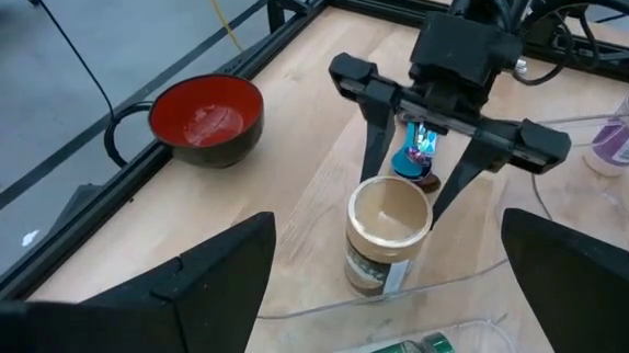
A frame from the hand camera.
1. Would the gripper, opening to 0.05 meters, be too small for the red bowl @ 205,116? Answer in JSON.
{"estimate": true}
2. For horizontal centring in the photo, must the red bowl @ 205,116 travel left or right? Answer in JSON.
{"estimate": "right"}
